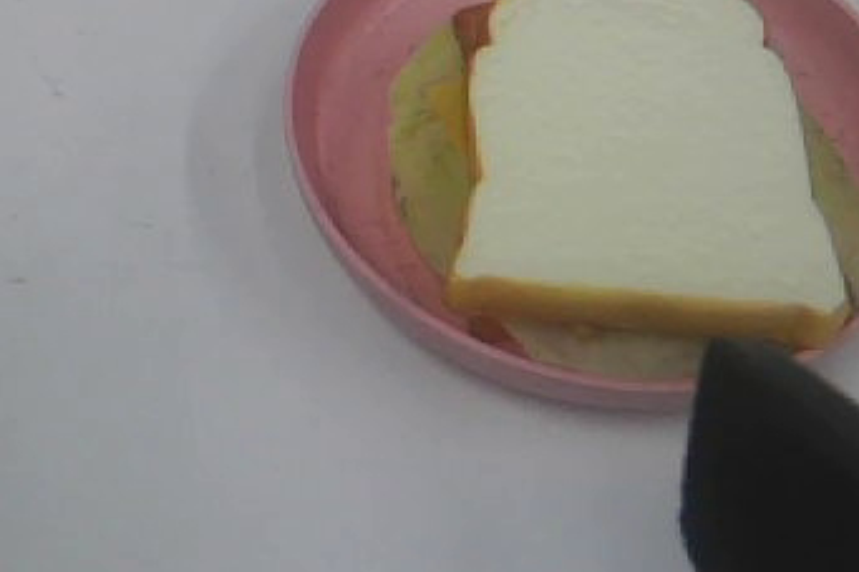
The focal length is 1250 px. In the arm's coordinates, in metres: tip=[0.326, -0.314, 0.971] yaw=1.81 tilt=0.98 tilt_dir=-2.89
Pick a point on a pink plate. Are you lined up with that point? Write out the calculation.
Pink plate: at (346, 94)
Going straight down, the gripper lands: below the image
Error right in the image ≈ 0.013 m
Error up in the image ≈ 0.221 m
Image right, in the arm's axes = (cos(yaw), sin(yaw)) = (cos(1.81), sin(1.81)) = (-0.237, 0.972)
Image up, in the arm's axes = (-sin(yaw), cos(yaw)) = (-0.972, -0.237)
Move = error right × image right + error up × image up = 0.013 × (-0.237, 0.972) + 0.221 × (-0.972, -0.237) = (-0.218, -0.040) m
Target = tip + move = (0.326, -0.314) + (-0.218, -0.040) = (0.108, -0.354) m
Length of the move = √((-0.218)² + (-0.040)²) = 0.222 m
Lined up (within 0.02 m)? 0.222 ≥ 0.02, so no
